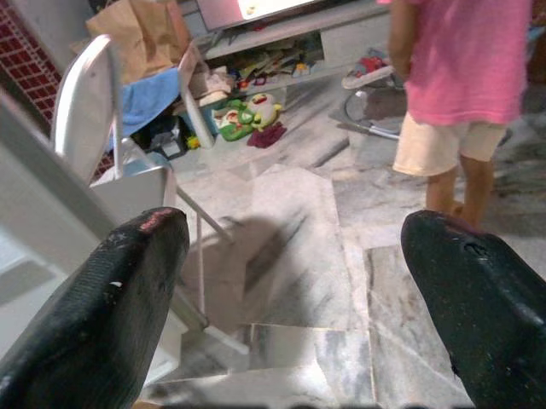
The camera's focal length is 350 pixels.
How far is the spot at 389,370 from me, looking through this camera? Roughly 831 millimetres
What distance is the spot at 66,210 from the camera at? Roughly 444 millimetres
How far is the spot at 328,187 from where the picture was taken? Roughly 1318 millimetres
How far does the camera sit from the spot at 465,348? Roughly 74 millimetres
